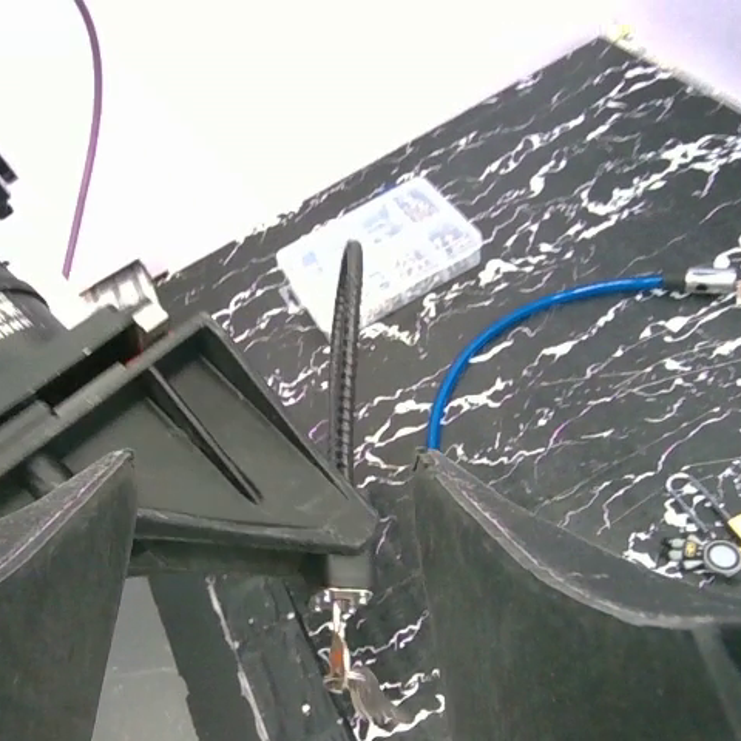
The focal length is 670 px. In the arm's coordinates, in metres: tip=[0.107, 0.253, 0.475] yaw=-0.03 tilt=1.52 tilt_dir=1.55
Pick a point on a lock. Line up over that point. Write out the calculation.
Lock: at (348, 559)
Going straight down, the gripper lands at: (323, 544)
Error right in the image ≈ 0.005 m
Error up in the image ≈ -0.002 m
Image right, in the arm's axes = (cos(yaw), sin(yaw)) = (cos(-0.03), sin(-0.03)) = (1.000, -0.030)
Image up, in the arm's axes = (-sin(yaw), cos(yaw)) = (0.030, 1.000)
Move = error right × image right + error up × image up = 0.005 × (1.000, -0.030) + (-0.002) × (0.030, 1.000) = (0.005, -0.002) m
Goal = tip + move = (0.107, 0.253) + (0.005, -0.002) = (0.112, 0.251) m
Distance to move = √(0.005² + (-0.002)²) = 0.005 m
Lined up before moving (within 0.02 m)? 0.005 < 0.02, so yes
